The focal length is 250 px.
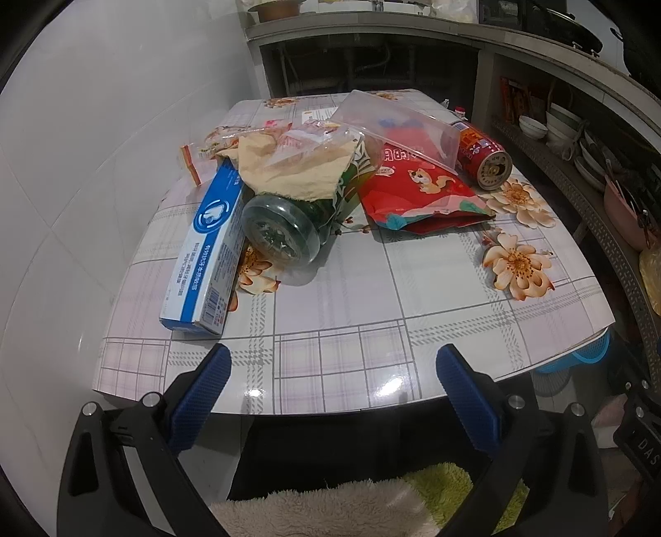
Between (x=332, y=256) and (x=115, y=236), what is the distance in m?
0.294

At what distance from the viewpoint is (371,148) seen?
238mm

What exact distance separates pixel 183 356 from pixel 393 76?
1557mm

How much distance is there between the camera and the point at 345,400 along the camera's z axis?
153 millimetres

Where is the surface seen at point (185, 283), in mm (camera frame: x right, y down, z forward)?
(-112, 4, 174)

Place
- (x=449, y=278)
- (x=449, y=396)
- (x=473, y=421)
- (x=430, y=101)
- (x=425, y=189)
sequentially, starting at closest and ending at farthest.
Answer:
(x=473, y=421)
(x=449, y=396)
(x=449, y=278)
(x=425, y=189)
(x=430, y=101)

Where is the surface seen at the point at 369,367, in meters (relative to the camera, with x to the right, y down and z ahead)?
(0.027, 0.061, 0.165)

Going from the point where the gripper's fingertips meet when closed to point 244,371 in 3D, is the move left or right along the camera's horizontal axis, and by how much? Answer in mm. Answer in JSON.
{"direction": "left", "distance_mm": 63}

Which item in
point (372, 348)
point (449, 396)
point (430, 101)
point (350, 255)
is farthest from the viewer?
point (430, 101)

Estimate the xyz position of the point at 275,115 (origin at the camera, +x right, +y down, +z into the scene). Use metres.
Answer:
(-0.129, -0.384, 0.501)

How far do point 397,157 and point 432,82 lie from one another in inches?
53.70

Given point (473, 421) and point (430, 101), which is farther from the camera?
point (430, 101)

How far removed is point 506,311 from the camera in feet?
0.574

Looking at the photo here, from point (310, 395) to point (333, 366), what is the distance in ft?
0.085

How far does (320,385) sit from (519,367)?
0.501 ft

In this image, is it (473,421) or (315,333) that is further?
(315,333)

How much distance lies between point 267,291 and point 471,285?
175 millimetres

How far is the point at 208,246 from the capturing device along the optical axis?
187 millimetres

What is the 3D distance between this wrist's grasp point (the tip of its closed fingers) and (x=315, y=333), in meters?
0.055

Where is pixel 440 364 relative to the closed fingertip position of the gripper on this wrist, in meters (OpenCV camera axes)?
(0.050, 0.004, -0.028)

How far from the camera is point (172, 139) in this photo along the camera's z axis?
362 mm

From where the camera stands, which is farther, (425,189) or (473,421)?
(425,189)

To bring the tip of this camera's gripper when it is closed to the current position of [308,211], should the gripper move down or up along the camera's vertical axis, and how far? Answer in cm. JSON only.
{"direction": "up", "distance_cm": 8.2}

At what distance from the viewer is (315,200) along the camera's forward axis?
6.81 inches

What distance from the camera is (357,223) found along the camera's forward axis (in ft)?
0.816

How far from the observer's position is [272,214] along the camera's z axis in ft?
0.573

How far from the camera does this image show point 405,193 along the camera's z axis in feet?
0.875
